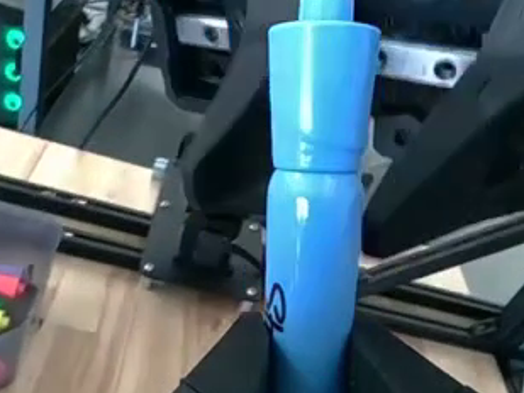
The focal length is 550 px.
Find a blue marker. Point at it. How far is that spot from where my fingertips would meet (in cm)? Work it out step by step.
Where the fingertips would meet: pixel (314, 345), depth ≈ 11.0 cm
Blue marker: pixel (324, 48), depth ≈ 8.6 cm
Forward = object depth - fingertip depth = 8.6 - 11.0 = -2.4 cm
Right of the fingertips ≈ -0.1 cm
Down from the fingertips ≈ -5.1 cm
Straight-line distance = √(forward² + right² + down²) = √((-2.4)² + (-0.1)² + (-5.1)²) = 5.6 cm
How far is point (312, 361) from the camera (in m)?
0.09
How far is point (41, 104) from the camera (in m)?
1.80
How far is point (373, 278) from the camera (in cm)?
58.4
